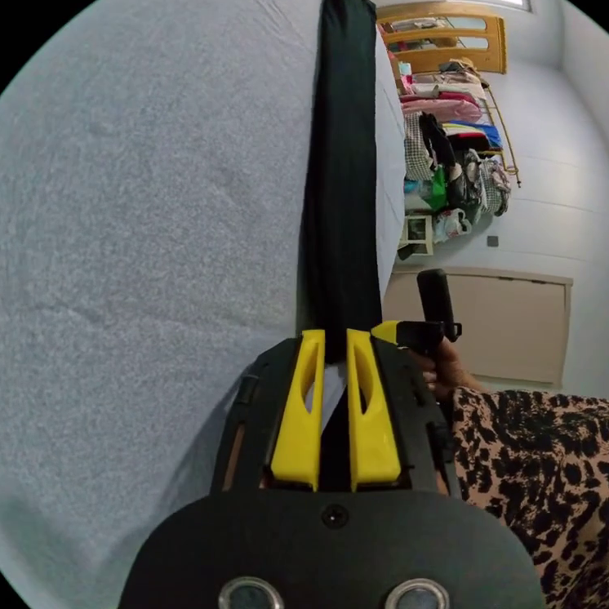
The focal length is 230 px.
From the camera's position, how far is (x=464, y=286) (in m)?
1.822

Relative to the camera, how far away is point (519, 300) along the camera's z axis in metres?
1.518

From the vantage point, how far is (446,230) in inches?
65.09

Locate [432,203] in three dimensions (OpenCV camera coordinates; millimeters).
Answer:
(986, -839, 1581)

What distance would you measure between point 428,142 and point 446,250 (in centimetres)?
107.9

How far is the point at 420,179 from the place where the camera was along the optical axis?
1.417 meters

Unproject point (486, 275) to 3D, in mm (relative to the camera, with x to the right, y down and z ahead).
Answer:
(1659, -325, 1702)

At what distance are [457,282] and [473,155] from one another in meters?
1.156

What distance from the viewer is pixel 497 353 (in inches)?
63.01

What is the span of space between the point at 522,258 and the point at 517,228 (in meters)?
0.290

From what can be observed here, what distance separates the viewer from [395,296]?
7.183 ft

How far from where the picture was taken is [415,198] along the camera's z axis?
1.610 meters

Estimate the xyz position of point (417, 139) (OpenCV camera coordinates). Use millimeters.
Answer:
(684, -1109, 1183)

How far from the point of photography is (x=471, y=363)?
171.8cm

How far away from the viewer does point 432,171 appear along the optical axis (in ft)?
4.457

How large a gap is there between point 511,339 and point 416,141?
6.015ft

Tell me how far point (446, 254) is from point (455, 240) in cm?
16.8

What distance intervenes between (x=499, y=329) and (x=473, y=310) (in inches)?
12.00
